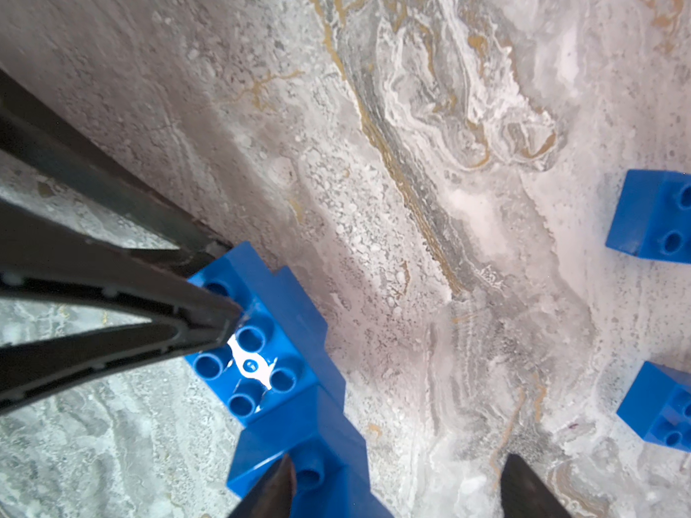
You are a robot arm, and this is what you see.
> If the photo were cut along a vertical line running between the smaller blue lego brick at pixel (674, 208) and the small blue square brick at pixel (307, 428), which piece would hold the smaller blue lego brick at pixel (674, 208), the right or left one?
Right.
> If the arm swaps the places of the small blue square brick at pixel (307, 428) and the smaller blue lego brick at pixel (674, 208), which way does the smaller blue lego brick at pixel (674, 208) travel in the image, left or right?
Left.
